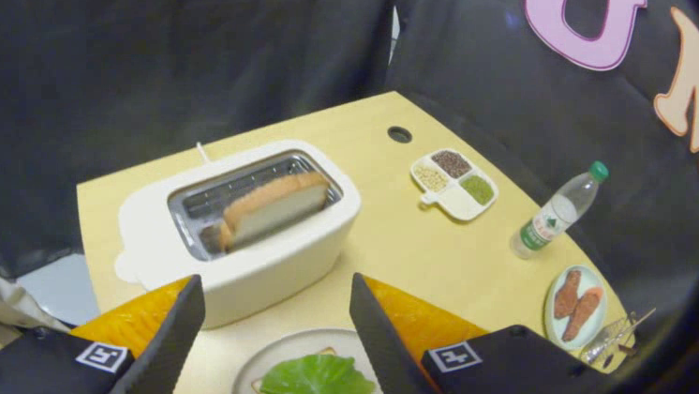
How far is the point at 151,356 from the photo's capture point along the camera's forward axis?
0.07 meters

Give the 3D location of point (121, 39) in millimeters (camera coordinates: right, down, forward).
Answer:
(-465, -373, 426)

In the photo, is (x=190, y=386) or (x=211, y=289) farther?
(x=190, y=386)

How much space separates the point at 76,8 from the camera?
0.981 feet

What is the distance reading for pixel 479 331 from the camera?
94 millimetres

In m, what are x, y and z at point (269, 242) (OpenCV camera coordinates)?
(-0.060, 0.041, 0.229)

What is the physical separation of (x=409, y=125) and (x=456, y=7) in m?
0.36

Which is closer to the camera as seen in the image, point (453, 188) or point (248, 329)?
point (248, 329)

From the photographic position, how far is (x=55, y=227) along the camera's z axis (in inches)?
25.76

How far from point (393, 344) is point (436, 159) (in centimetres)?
53.4

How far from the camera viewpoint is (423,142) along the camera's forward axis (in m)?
0.65

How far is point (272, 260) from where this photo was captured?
8.93 inches

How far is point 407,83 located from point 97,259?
33.14 inches

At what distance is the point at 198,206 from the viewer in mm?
236

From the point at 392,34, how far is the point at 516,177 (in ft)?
1.80

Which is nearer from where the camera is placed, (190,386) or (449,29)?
(190,386)

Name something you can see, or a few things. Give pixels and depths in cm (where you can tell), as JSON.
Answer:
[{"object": "white toaster", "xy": [244, 241], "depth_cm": 22.8}, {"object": "clear water bottle", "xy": [557, 211]}, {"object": "wooden table", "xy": [431, 255], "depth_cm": 45.3}, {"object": "small plate", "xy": [574, 307]}]

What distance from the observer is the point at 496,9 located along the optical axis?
0.51 metres
